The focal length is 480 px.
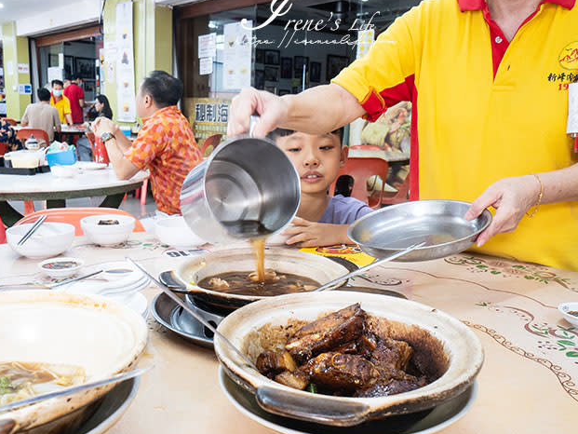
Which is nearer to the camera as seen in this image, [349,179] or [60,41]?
[349,179]

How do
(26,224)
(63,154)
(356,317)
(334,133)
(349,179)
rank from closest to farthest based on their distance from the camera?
(356,317) → (26,224) → (334,133) → (63,154) → (349,179)

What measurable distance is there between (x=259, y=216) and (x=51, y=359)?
698 millimetres

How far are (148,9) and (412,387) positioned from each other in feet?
32.9

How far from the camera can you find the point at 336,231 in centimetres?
187

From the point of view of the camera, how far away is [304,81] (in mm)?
7497

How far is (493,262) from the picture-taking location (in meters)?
1.75

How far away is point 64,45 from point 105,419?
15837 millimetres

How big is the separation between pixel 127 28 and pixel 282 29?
3.90 metres

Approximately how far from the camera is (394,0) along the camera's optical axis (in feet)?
21.1

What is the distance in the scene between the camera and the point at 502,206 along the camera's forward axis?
4.46ft

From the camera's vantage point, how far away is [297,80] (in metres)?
7.58

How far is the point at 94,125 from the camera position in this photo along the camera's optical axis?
13.3 feet

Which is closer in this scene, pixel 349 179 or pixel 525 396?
pixel 525 396

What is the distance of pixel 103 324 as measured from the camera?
27.5 inches

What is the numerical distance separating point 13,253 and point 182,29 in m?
8.91

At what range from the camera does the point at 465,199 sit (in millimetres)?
1889

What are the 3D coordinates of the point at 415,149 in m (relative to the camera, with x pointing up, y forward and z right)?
(0.28, 2.06, 0.52)

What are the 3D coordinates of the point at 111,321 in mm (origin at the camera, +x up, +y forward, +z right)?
(-155, 694, -263)

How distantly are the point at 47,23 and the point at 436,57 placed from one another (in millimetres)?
13229

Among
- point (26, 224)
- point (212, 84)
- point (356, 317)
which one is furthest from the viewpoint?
point (212, 84)

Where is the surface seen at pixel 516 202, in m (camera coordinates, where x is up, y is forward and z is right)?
(0.04, 1.37, 0.62)

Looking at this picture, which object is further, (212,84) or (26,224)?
(212,84)
